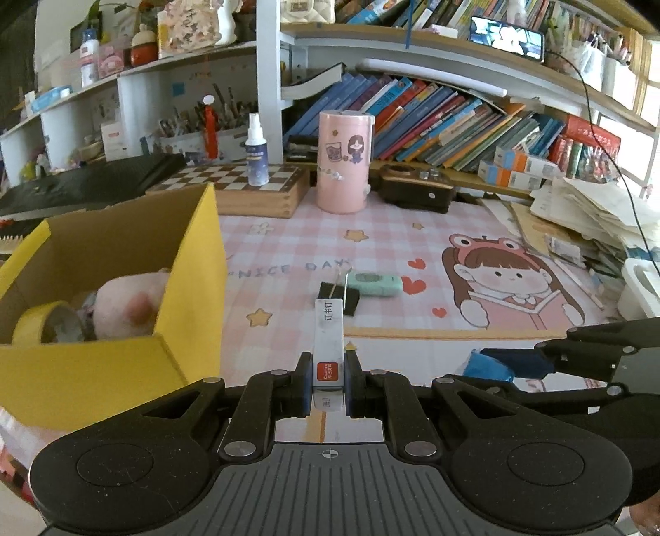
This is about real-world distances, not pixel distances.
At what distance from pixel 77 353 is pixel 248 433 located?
0.131 metres

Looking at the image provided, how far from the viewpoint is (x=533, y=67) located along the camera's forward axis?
38.0cm

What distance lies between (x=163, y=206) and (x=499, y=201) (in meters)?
0.612

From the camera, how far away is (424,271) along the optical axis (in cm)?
37.6

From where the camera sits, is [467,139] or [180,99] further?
[180,99]

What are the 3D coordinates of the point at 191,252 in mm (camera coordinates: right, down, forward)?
(-102, -23, 206)

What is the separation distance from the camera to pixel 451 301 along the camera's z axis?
13.08 inches

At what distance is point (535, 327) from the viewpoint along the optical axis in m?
0.298

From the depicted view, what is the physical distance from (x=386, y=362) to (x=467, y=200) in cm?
45.7

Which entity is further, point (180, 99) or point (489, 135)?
point (180, 99)

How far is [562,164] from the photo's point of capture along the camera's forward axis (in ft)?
1.796

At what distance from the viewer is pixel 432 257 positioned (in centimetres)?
39.9

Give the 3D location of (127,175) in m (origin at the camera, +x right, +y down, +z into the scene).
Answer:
(-0.444, -0.235, 0.532)

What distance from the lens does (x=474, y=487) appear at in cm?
4.5

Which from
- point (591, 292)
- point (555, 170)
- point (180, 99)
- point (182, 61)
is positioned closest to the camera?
point (591, 292)

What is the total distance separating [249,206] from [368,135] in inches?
8.43

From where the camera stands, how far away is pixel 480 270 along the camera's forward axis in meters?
0.382

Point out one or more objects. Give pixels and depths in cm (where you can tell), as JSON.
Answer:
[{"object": "spray bottle", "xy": [257, 151], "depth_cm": 42.5}, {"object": "black binder clip", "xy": [339, 295]}, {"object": "mint-green eraser case", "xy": [375, 285], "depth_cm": 32.3}, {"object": "pink cylinder holder", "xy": [345, 161], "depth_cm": 43.5}, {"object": "chessboard box", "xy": [256, 186], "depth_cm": 45.9}, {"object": "dark sharpener", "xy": [417, 186], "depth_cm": 49.1}]
